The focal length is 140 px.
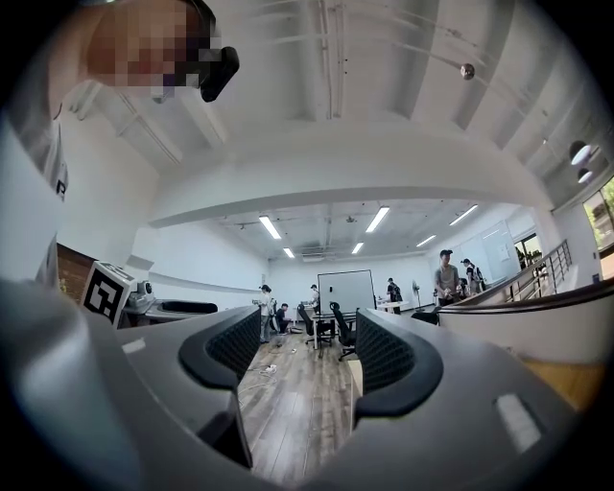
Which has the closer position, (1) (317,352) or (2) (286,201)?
(2) (286,201)

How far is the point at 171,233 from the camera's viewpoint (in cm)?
215.0

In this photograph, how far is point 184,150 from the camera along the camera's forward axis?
181.4cm

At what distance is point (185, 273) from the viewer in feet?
8.01

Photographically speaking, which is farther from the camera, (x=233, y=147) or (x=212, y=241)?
(x=212, y=241)

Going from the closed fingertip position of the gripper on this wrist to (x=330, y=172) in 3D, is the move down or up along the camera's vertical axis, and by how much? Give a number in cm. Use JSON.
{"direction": "up", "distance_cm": 74.6}

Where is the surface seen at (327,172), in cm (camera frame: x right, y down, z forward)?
(21.3, -69.4, 136.1)

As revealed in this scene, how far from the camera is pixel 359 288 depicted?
3.08 metres

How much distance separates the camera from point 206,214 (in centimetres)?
152.3

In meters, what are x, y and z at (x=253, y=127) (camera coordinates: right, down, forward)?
(-0.796, -1.739, 1.799)

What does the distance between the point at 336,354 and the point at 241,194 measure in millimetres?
3360

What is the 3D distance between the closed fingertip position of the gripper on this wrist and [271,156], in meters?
1.80

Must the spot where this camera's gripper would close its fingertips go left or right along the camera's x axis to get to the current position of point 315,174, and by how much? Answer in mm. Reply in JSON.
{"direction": "right", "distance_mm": 95}

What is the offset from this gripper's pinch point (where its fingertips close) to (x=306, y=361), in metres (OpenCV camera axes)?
(0.011, 2.267, 2.247)

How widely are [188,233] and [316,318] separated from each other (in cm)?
342.9

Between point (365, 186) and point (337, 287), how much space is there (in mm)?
2459

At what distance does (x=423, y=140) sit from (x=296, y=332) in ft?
19.08

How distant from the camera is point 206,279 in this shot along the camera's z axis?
10.062 ft

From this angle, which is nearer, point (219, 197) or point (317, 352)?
point (219, 197)

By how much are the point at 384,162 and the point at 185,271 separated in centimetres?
378.4

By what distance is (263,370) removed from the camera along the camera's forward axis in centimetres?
192.7

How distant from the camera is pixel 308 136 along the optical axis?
1587mm

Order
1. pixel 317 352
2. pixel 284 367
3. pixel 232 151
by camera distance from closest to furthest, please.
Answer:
1. pixel 232 151
2. pixel 284 367
3. pixel 317 352

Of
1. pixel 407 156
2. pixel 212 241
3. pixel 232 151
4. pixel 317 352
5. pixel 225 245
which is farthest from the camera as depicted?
pixel 225 245

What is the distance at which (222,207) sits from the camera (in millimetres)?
1438

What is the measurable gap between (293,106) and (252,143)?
76.9 cm

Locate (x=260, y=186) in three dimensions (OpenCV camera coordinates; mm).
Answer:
(-466, -560, 1390)
